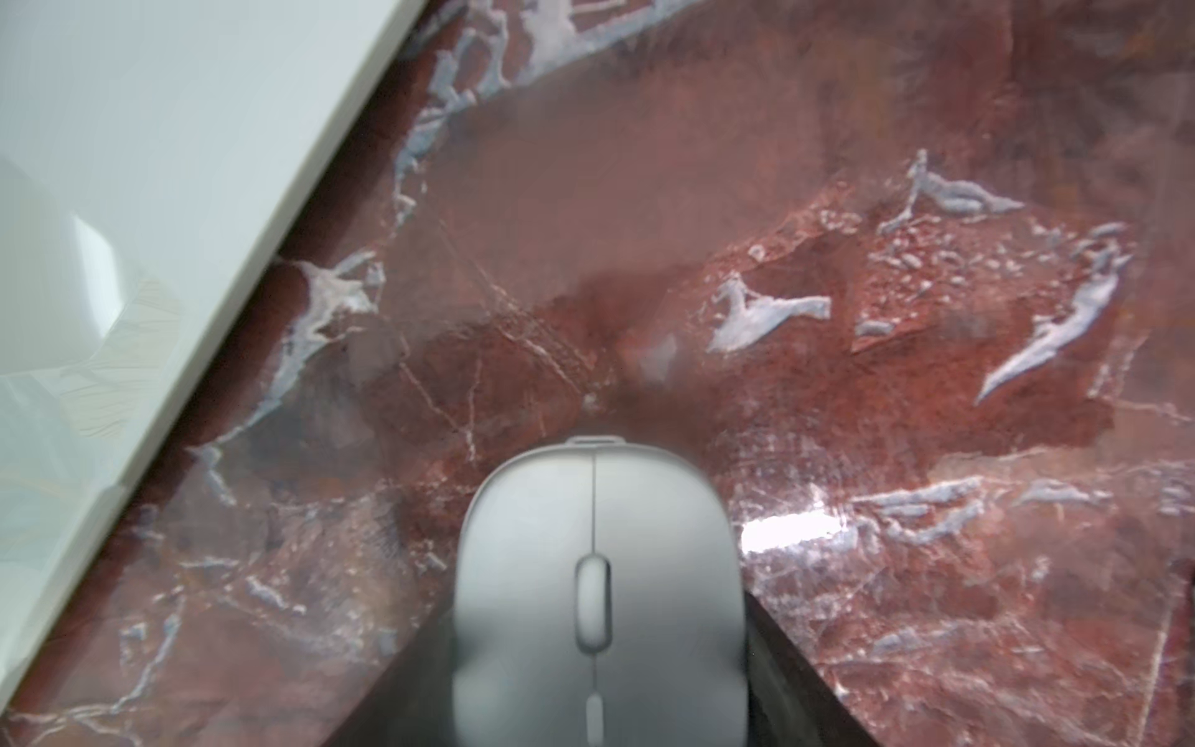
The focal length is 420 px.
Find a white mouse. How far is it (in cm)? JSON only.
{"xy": [599, 597], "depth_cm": 7.4}
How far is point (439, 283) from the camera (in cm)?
9.0
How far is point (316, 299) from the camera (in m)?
0.091
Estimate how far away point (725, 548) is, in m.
0.078
